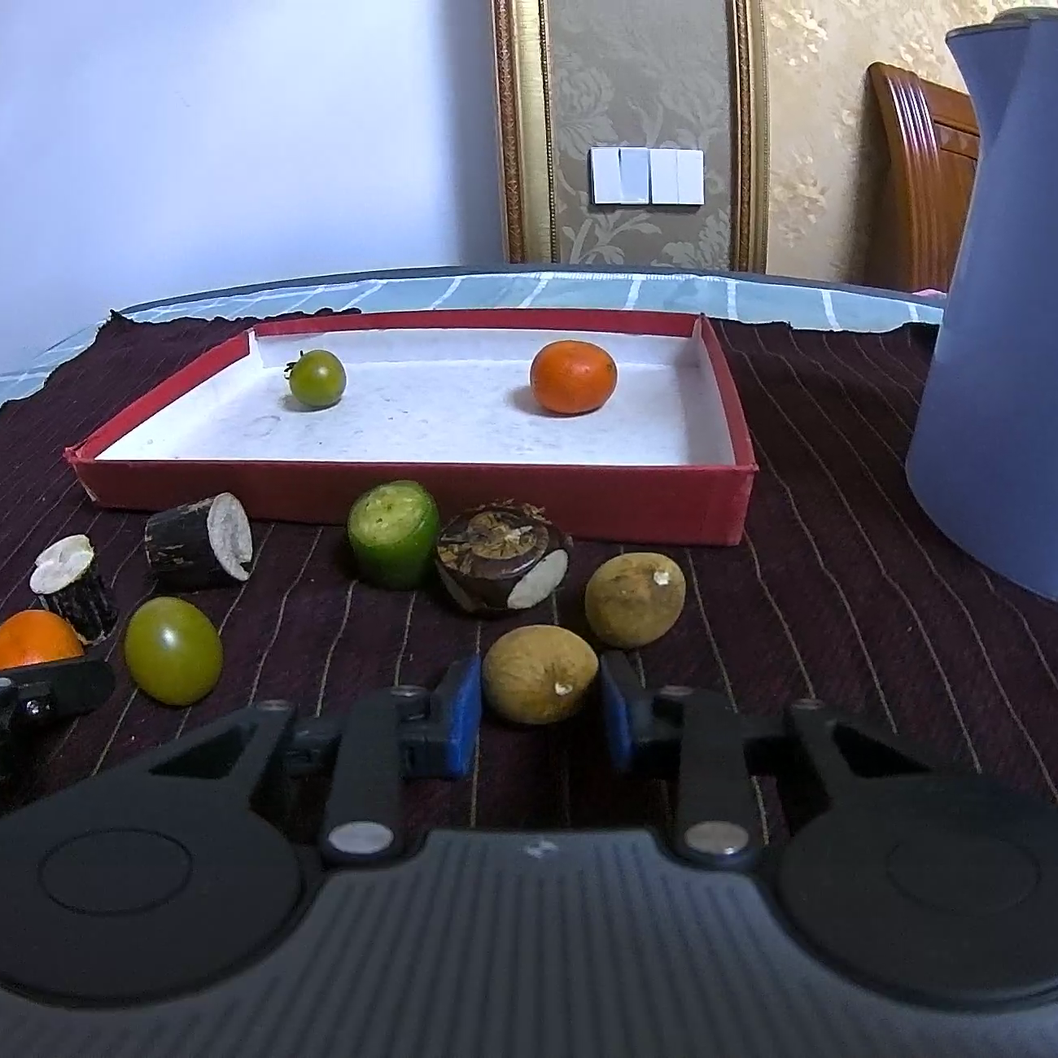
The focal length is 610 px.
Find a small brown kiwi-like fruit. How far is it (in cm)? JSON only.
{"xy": [638, 589], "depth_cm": 17.2}
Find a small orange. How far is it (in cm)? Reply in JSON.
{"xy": [574, 376], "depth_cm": 29.3}
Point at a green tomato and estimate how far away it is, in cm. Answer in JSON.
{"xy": [172, 644], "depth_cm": 15.6}
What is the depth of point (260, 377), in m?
0.395
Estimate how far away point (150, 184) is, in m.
0.812
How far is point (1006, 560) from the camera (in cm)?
19.0
